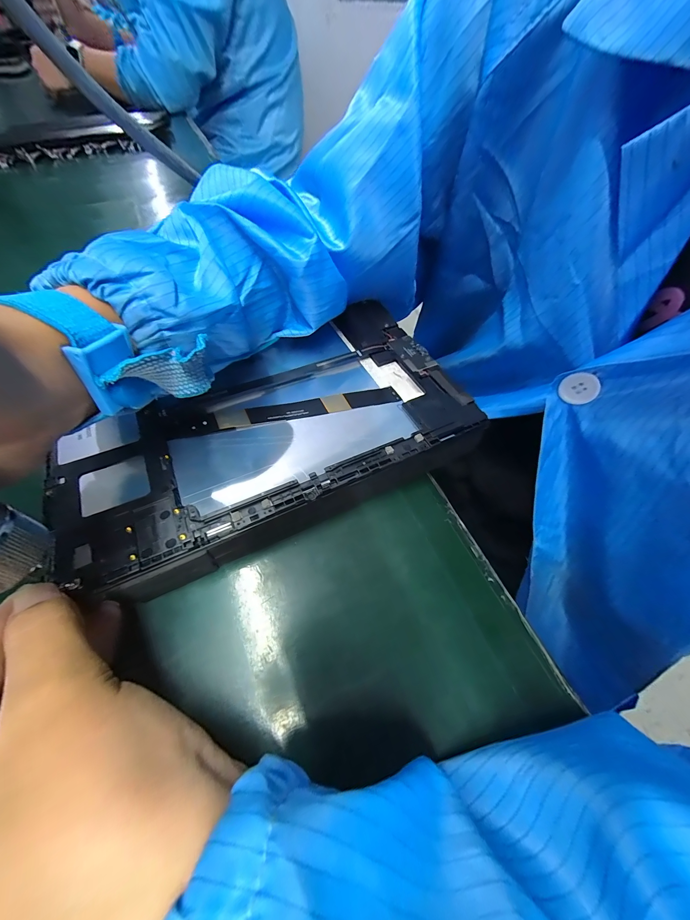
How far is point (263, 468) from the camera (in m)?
0.192
